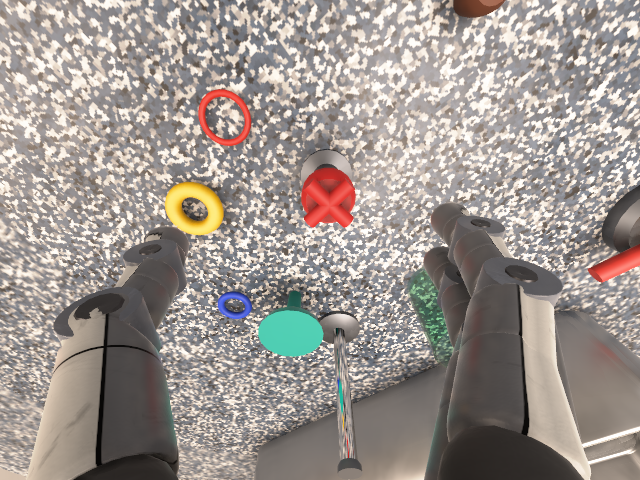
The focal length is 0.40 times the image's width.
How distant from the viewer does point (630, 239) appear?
0.956 ft

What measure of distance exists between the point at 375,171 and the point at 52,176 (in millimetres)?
330

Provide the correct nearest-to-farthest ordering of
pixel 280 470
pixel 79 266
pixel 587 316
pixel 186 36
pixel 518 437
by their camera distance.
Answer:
pixel 518 437
pixel 186 36
pixel 79 266
pixel 587 316
pixel 280 470

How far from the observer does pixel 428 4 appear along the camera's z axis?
21.3 centimetres

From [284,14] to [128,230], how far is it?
0.884 ft

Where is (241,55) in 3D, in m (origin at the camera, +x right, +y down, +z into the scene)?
(-0.066, -0.155, 0.229)

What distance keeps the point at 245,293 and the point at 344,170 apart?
7.98 inches

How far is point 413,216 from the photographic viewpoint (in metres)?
0.301

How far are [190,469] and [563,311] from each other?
0.764m

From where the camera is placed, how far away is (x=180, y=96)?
24.4 centimetres

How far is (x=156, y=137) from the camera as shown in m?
0.260

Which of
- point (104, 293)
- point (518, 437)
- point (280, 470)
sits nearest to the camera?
point (518, 437)

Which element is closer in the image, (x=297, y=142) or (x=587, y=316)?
(x=297, y=142)

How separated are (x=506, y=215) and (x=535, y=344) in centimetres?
30.1

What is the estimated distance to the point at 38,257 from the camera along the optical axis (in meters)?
0.326

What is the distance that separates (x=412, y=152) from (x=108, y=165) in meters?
0.304

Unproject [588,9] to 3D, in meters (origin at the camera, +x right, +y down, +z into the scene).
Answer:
(0.213, -0.182, 0.215)

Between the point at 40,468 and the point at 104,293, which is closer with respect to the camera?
the point at 40,468

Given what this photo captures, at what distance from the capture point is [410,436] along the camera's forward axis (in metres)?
0.374

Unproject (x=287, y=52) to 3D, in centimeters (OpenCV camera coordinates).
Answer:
(-2.7, -15.7, 22.8)

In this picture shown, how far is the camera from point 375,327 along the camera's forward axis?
38.4 centimetres

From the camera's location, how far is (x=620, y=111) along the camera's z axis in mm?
251

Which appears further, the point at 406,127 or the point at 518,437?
the point at 406,127
